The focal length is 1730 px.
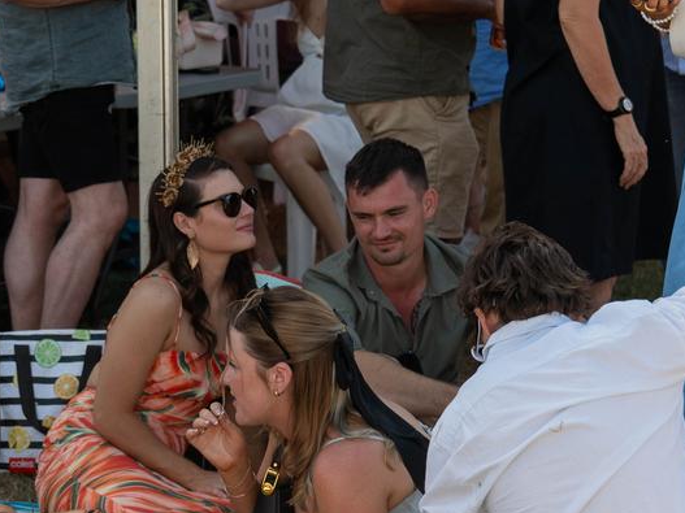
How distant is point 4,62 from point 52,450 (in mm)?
1321

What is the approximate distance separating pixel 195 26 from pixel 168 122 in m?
1.47

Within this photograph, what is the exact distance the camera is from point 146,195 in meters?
4.34

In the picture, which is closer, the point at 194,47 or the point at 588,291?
the point at 588,291

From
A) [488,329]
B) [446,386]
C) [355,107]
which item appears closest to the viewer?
[488,329]

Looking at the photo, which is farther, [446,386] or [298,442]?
[446,386]

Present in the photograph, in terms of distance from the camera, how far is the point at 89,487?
12.4 feet

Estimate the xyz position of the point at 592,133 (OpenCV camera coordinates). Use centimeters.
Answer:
(57, -28, 398)

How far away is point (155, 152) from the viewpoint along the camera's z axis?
14.3 ft

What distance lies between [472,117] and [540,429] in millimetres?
3143

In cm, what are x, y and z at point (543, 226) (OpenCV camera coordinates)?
(47, -7, 403)

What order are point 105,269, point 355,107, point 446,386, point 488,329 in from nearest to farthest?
point 488,329, point 446,386, point 355,107, point 105,269

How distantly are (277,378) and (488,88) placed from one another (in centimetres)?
264

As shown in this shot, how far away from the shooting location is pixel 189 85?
5411 mm

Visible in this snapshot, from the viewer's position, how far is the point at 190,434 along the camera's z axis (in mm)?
3289

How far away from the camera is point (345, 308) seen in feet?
13.0

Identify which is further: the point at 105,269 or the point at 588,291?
the point at 105,269

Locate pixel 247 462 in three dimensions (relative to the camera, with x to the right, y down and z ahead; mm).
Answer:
(-180, 390, 3279)

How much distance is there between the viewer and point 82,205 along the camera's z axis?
15.7ft

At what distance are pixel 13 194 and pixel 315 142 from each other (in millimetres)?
1496

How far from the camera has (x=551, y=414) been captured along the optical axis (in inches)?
98.7

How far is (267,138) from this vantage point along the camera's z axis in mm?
5956

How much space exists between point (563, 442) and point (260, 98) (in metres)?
4.08
